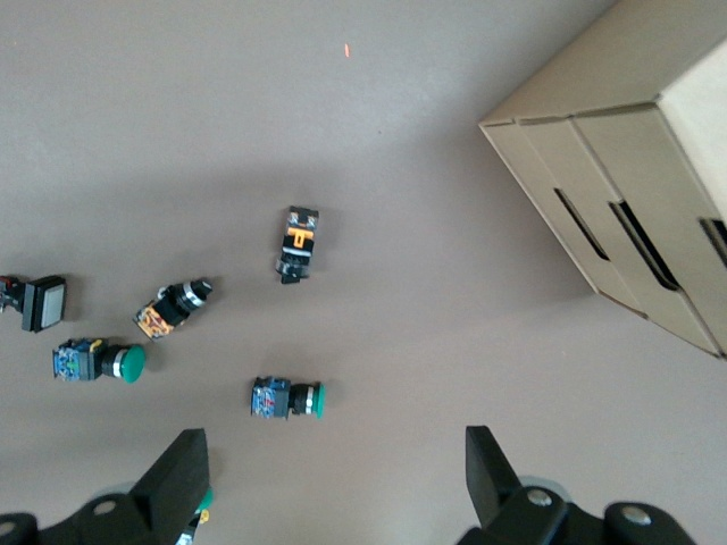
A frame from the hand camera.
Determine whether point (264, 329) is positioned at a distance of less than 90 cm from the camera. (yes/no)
yes

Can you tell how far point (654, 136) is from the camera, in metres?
0.220 m

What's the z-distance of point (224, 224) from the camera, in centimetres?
44.2 cm

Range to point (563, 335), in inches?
20.4 in

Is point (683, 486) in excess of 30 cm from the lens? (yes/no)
yes

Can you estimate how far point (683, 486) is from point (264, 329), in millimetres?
611 mm

